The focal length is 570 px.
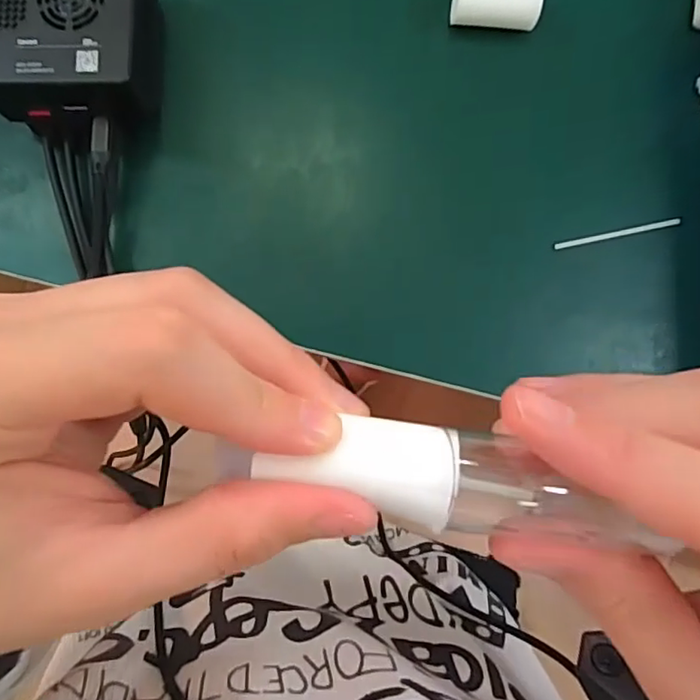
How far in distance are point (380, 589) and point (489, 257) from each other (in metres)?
0.210

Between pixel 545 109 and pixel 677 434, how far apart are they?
0.796ft

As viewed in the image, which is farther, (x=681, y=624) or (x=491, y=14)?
(x=491, y=14)

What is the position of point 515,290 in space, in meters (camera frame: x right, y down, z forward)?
(0.089, -0.034, 0.329)

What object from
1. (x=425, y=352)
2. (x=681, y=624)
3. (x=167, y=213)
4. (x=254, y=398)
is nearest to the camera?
(x=254, y=398)

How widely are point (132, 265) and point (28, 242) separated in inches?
2.19

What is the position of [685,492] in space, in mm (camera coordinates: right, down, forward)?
(56, 24, 107)

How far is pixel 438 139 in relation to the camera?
0.319 metres

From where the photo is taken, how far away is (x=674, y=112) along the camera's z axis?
309mm

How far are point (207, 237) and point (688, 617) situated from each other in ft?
0.829

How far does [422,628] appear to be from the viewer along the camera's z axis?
13.44 inches

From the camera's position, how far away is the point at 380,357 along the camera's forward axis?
0.339 metres

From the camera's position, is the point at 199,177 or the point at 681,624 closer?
the point at 681,624

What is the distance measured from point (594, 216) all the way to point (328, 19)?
175mm

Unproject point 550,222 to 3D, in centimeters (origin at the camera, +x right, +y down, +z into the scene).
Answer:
(10.5, -6.9, 32.3)

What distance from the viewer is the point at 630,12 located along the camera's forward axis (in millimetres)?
309

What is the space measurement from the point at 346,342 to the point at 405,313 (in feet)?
0.126

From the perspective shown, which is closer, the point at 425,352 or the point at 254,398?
the point at 254,398

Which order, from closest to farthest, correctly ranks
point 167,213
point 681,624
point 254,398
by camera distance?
point 254,398 → point 681,624 → point 167,213

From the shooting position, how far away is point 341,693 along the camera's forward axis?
258 mm

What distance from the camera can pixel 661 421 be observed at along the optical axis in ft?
0.392

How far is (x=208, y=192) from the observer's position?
29.8 centimetres

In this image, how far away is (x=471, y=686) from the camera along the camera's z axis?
1.034ft
